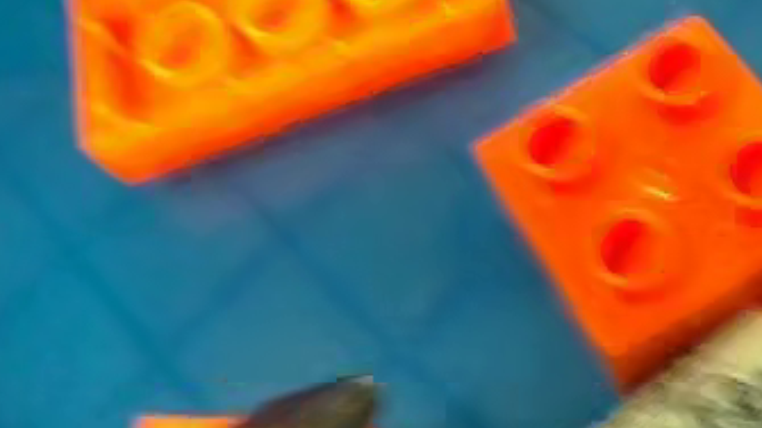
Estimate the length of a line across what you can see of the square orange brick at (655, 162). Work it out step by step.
Real size ≈ 3.4 cm
Edge pixels: (599, 69), (745, 308)
Size in pixels = √((745 - 599)² + (308 - 69)²) = 280 px
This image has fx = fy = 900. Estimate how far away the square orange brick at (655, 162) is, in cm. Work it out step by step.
Depth = focal length × real size / size in pixels = 900 × 3.4 / 280 = 10.9 cm
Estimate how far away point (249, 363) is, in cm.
12.8
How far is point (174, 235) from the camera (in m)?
0.14
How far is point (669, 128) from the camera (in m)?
0.11
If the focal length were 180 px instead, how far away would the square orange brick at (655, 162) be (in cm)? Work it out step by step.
Depth = focal length × real size / size in pixels = 180 × 3.4 / 280 = 2.2 cm
